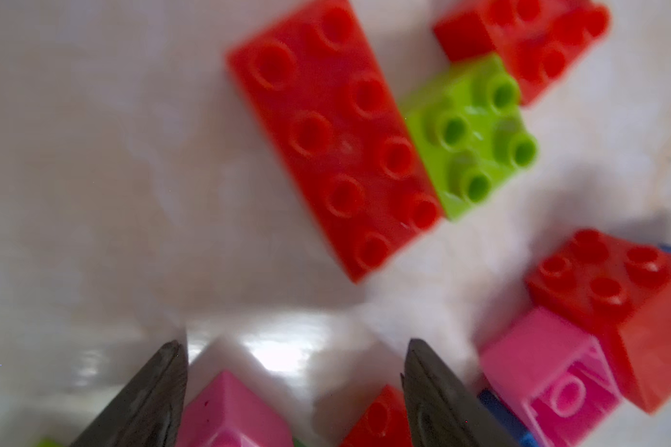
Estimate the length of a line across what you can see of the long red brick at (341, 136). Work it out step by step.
Real size ~ 3.0 cm
Edge pixels: (285, 168), (396, 106)
Size in the image = sqrt((396 - 285)**2 + (168 - 106)**2) = 127 px
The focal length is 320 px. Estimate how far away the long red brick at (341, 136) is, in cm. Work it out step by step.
Depth = focal length * real size / size in the image = 320 * 3.0 / 127 = 7.6 cm
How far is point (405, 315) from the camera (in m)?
0.114
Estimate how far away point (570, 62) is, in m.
0.089
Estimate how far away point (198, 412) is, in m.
0.094
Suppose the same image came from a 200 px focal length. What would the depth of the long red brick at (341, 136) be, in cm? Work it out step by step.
Depth = focal length * real size / size in the image = 200 * 3.0 / 127 = 4.7 cm
